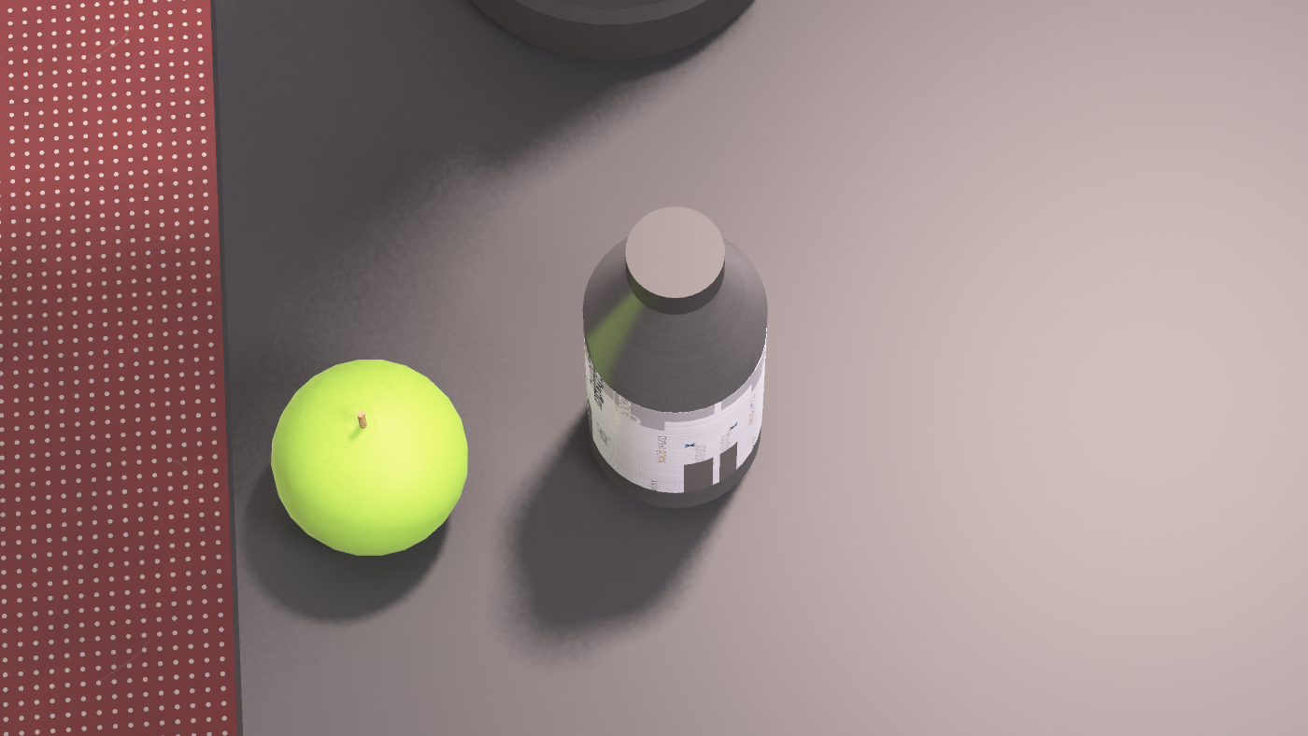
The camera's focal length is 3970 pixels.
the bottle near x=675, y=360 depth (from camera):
1.21 m.
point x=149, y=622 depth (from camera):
2.14 m.
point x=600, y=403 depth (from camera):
1.26 m.
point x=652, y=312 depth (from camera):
1.20 m.
